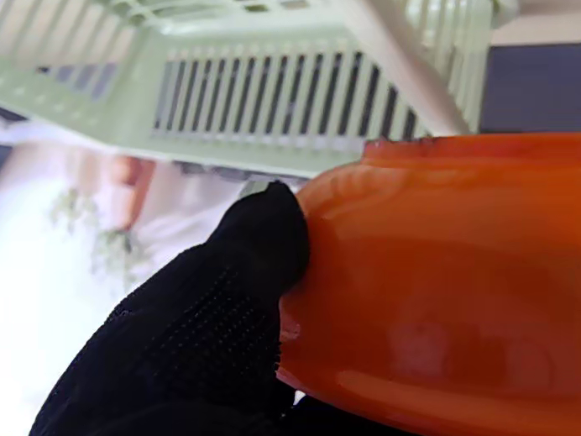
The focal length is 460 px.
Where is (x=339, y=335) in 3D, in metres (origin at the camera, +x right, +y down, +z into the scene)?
(0.011, 0.027, 0.105)

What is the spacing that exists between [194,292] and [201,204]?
67.2 cm

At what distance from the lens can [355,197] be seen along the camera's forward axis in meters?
0.112

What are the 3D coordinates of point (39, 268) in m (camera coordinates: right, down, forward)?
(-0.478, 0.096, 0.871)

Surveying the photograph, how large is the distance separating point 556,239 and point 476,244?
0.049 feet

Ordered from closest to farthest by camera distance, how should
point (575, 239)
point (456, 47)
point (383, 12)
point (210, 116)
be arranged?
point (575, 239), point (383, 12), point (456, 47), point (210, 116)

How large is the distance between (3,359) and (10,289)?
0.438 ft

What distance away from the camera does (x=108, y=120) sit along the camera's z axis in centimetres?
54.2

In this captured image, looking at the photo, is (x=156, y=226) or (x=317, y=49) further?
(x=156, y=226)

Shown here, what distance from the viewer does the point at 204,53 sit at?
0.512 metres

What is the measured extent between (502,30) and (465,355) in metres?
0.455

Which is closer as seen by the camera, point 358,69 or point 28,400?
point 358,69

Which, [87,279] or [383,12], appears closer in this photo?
[383,12]

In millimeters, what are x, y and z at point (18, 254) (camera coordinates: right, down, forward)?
(-528, 72, 890)

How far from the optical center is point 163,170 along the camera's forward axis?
81.0 cm

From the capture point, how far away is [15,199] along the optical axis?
923mm

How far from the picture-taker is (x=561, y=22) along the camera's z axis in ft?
1.374

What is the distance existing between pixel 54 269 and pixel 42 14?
1.783 feet

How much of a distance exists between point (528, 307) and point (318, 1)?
374 mm

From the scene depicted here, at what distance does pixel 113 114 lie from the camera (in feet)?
1.779

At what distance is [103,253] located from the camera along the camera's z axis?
0.835 meters

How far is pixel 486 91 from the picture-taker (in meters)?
0.525

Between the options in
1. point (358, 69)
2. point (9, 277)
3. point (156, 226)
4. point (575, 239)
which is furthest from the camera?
point (9, 277)
